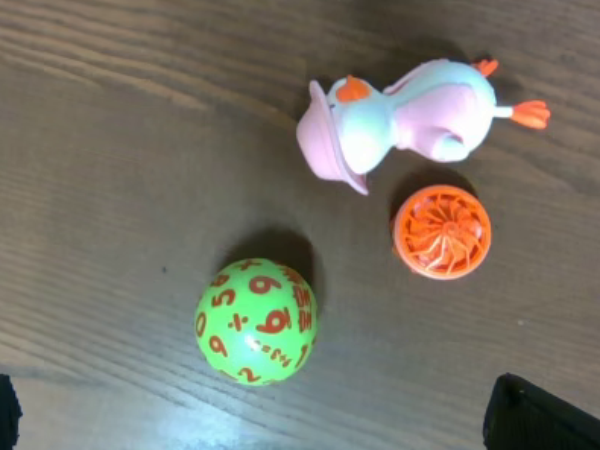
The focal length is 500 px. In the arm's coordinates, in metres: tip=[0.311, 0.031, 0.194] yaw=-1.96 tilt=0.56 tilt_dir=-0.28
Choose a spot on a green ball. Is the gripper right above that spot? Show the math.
Green ball: at (257, 318)
Spot straight below the gripper: (259, 326)
Offset right in the image ≈ -0.001 m
Offset up in the image ≈ 0.004 m
Image right, in the arm's axes = (cos(yaw), sin(yaw)) = (cos(-1.96), sin(-1.96)) = (-0.379, -0.925)
Image up, in the arm's axes = (-sin(yaw), cos(yaw)) = (0.925, -0.379)
Move = offset right × image right + offset up × image up = -0.001 × (-0.379, -0.925) + 0.004 × (0.925, -0.379) = (0.004, -0.001) m
Goal = tip + move = (0.311, 0.031) + (0.004, -0.001) = (0.315, 0.030) m
Distance to move = √(0.004² + (-0.001)²) = 0.004 m
Lined up (within 0.02 m)? 0.004 < 0.02, so yes
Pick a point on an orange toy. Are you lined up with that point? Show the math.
Orange toy: at (442, 225)
Spot straight below the gripper: (259, 326)
Offset right in the image ≈ 0.100 m
Offset up in the image ≈ 0.052 m
Image right, in the arm's axes = (cos(yaw), sin(yaw)) = (cos(-1.96), sin(-1.96)) = (-0.379, -0.925)
Image up, in the arm's axes = (-sin(yaw), cos(yaw)) = (0.925, -0.379)
Move = offset right × image right + offset up × image up = 0.100 × (-0.379, -0.925) + 0.052 × (0.925, -0.379) = (0.010, -0.112) m
Goal = tip + move = (0.311, 0.031) + (0.010, -0.112) = (0.321, -0.081) m
Distance to move = √(0.010² + (-0.112)²) = 0.112 m
Lined up (within 0.02 m)? 0.112 ≥ 0.02, so no
